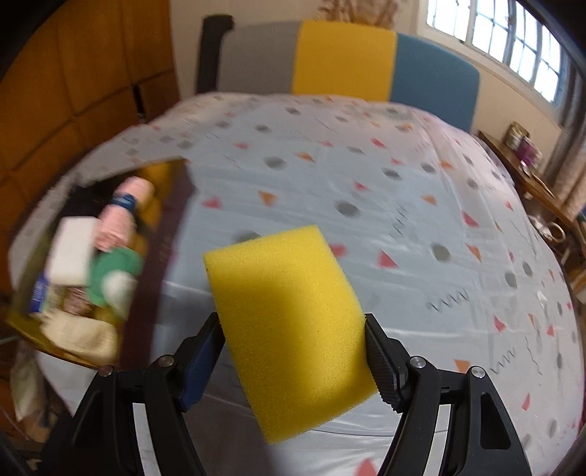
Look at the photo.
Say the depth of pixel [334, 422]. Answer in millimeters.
139 millimeters.
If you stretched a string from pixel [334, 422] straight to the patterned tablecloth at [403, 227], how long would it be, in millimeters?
242 millimeters.
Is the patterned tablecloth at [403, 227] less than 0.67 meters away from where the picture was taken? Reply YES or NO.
YES.
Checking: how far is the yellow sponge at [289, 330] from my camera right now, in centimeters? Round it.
10 centimeters.
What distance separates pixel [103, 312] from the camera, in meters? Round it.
0.17 meters.
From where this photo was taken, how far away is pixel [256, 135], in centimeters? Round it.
42 centimeters.
